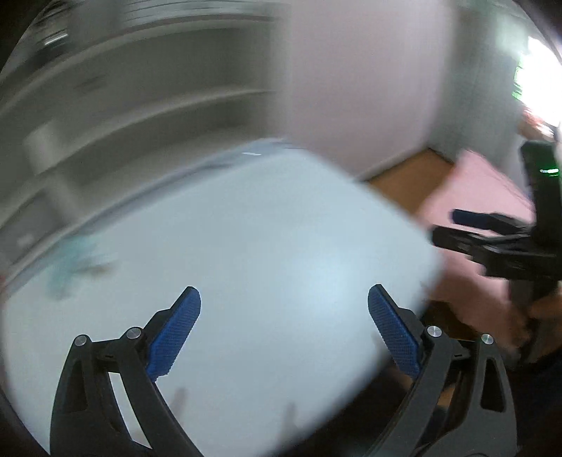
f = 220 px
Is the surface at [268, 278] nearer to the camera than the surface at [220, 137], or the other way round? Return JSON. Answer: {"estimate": "surface at [268, 278]"}
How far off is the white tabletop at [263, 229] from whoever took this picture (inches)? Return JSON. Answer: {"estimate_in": 11.4}
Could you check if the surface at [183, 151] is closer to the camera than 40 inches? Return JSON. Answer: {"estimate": true}
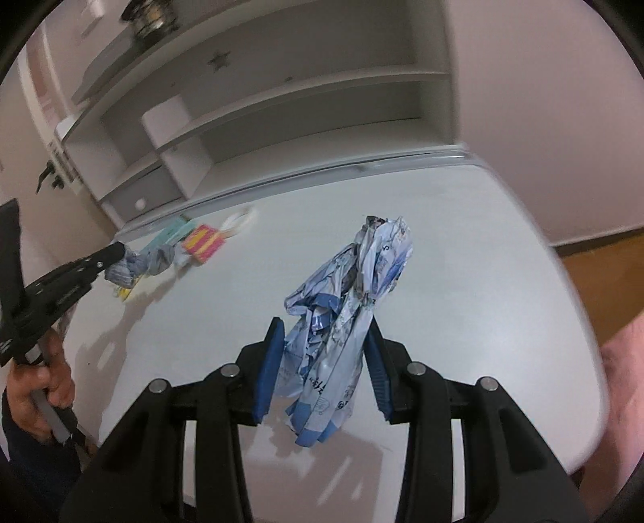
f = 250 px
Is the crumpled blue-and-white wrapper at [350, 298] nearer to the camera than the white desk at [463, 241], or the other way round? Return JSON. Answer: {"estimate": "crumpled blue-and-white wrapper"}
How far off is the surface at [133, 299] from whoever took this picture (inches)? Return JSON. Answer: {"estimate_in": 10.8}
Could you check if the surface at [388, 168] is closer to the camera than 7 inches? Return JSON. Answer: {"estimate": false}
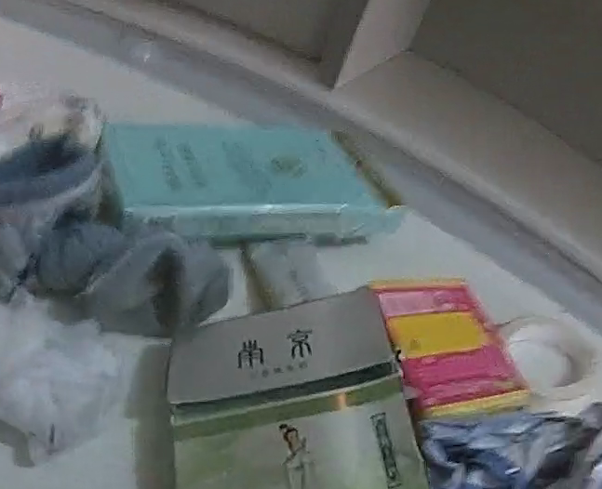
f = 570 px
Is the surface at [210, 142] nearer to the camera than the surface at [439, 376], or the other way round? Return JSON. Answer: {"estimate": "surface at [439, 376]"}
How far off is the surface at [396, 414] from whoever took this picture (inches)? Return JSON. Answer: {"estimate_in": 4.6}
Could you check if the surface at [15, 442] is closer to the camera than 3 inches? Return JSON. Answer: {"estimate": false}
